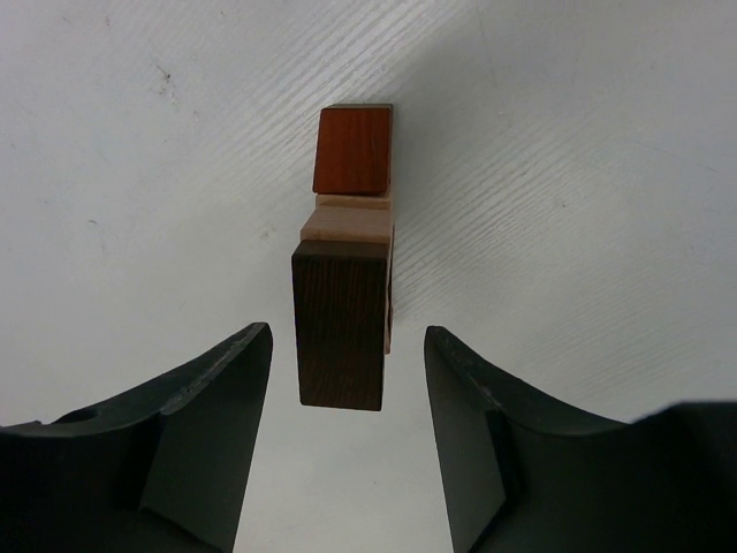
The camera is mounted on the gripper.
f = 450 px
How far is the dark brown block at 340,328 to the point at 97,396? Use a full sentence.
The Euclidean distance from the dark brown block at 340,328 to the point at 97,396 measures 0.25 metres.
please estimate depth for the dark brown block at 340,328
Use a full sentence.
From the lens, the dark brown block at 340,328 is about 0.15 metres away.
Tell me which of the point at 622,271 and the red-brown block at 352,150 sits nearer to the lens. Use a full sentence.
Comparing the point at 622,271 and the red-brown block at 352,150, the smaller distance from the camera belongs to the red-brown block at 352,150.
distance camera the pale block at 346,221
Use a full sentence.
Relative to the camera, the pale block at 346,221 sits at a depth of 0.16 metres.
